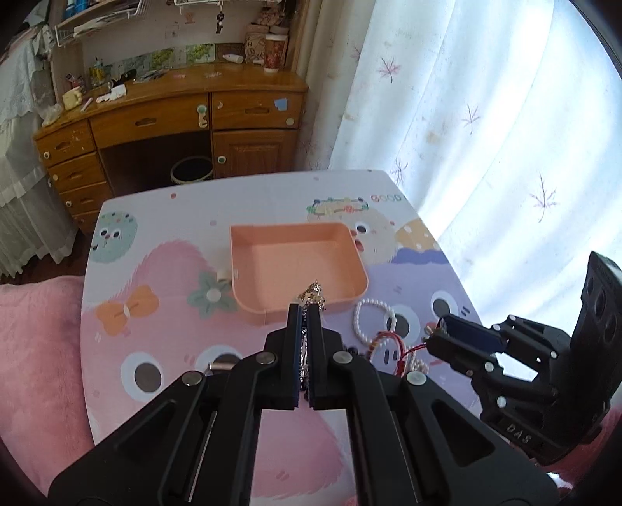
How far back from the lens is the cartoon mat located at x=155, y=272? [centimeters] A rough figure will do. The depth is 31 cm.
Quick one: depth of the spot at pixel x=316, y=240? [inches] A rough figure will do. Depth: 15 in.
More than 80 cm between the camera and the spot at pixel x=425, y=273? no
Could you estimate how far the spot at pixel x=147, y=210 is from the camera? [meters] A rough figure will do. Somewhere near 0.38 m.
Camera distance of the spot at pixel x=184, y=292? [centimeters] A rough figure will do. It's roughly 30 cm from the lens.
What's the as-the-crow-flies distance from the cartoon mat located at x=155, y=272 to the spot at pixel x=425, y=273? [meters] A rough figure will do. roughly 0.46 m
